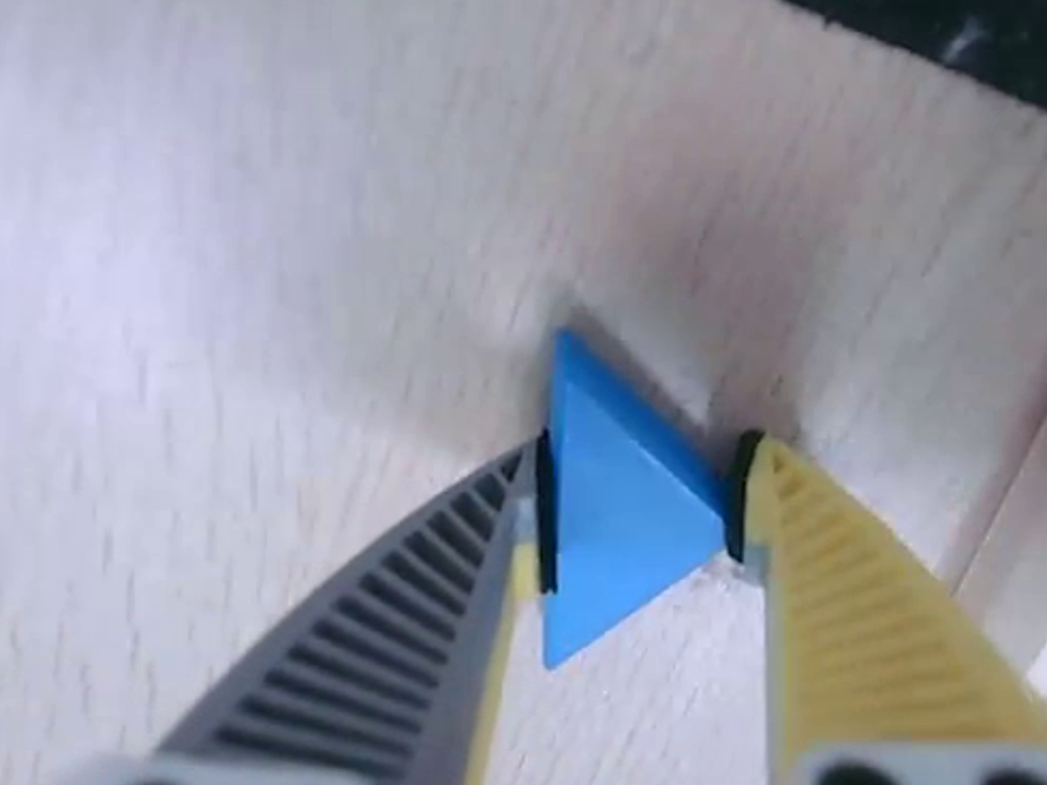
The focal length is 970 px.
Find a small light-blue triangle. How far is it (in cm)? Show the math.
Position in the image: (605, 531)
Edges: (539, 498), (725, 506)
Apparent size = √((725 - 539)² + (506 - 498)²) = 186 px
Actual size ≈ 2.2 cm
Distance from the camera = focal length · actual size / apparent size = 970 · 2.2 / 186 = 11.5 cm
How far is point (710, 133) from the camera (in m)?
0.099
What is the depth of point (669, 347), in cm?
11.1
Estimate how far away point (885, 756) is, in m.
0.077
